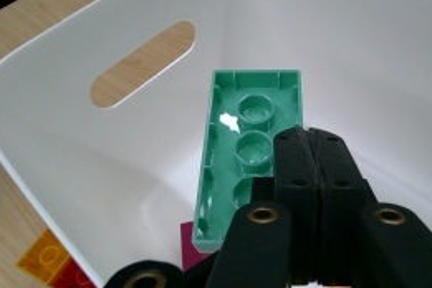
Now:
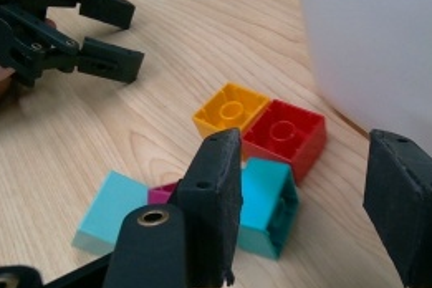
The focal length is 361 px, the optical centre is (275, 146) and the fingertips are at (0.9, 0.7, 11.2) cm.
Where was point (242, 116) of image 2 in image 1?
[57, 261]
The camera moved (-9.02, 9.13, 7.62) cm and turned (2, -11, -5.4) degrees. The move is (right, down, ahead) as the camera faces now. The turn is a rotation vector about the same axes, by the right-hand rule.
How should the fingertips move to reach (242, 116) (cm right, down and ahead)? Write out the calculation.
Match in image 1: (57, 261)
Lens distortion: small
With the camera's turn undone = (57, 261) rotated by (-2, 11, 5.4) degrees = (132, 247)
Shift in y = 247 − 116 = 131 px
Pixels from centre = 247 − 146 = 101 px
Depth = (focal length × move down − pixels from centre × move ahead) ÷ shift = (361 × 9.13 − 101 × 7.62) ÷ 131 = (3295.93 − 769.62) ÷ 131 = 2526.31 ÷ 131 = 19.3 cm
Right of the camera = (x − centre x) × depth ÷ focal length = (242 − 275) × 19.3 ÷ 361 = -1.8 cm
Down from the camera = (y − centre y) × depth ÷ focal length = (116 − 146) × 19.3 ÷ 361 = -1.6 cm
Offset = (right, down, depth) − fingertips = (-1.8, -1.6, 19.3) − (0.9, 0.7, 11.2) = (-2.7, -2.3, 8.1) cm
Is that point where the fingertips would close? no
